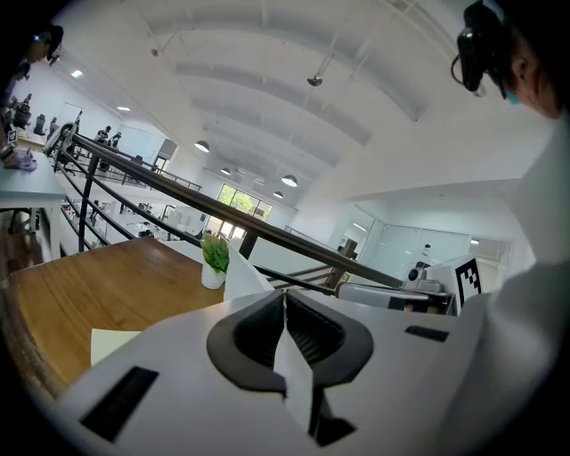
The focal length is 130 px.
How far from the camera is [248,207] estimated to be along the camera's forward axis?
5467 mm

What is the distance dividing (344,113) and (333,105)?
276 mm

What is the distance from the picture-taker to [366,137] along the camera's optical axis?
2.428m

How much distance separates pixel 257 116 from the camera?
3023 mm

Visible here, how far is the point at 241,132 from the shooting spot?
150.76 inches

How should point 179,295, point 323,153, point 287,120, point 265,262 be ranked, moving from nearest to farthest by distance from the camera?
point 179,295 → point 265,262 → point 287,120 → point 323,153

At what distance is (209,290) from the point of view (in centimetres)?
41.4

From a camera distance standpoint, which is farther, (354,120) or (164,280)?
(354,120)

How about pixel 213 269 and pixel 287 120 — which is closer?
pixel 213 269

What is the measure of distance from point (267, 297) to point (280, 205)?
540.9cm

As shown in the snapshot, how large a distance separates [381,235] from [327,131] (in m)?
3.433

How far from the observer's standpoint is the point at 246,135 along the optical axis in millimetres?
3957

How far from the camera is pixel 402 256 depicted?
2.839 meters

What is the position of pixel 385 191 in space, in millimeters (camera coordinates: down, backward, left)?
(-557, -1833, -1613)

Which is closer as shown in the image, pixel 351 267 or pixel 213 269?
pixel 213 269

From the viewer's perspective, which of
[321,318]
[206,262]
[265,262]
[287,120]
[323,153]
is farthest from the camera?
[323,153]

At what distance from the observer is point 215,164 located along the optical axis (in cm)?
534.1

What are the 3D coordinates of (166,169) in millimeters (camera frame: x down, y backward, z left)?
(-1985, -3582, 4113)

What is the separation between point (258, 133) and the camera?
368.5 cm

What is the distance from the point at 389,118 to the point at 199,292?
3468 mm

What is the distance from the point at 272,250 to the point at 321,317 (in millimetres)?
2042

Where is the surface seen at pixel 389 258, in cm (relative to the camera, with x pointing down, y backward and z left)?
(90.4, -317.2, -295.1)

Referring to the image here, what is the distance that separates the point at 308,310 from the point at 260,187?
19.421 feet
